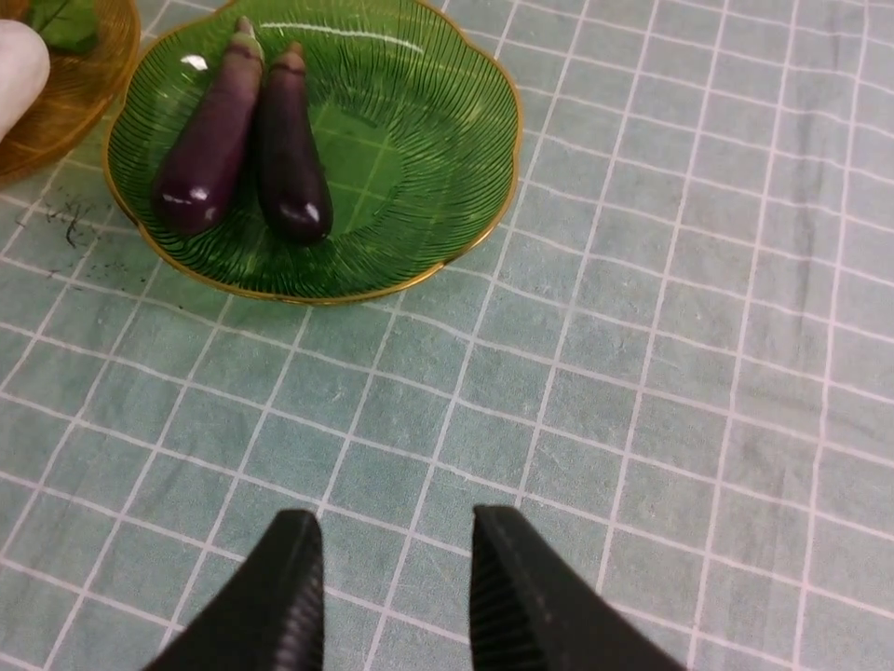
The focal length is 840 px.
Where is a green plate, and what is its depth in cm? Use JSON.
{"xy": [414, 105], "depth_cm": 56.1}
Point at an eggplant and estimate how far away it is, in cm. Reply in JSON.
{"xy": [196, 180], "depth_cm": 48.2}
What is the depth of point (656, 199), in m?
0.530
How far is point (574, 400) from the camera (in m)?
0.466
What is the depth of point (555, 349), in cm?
48.1
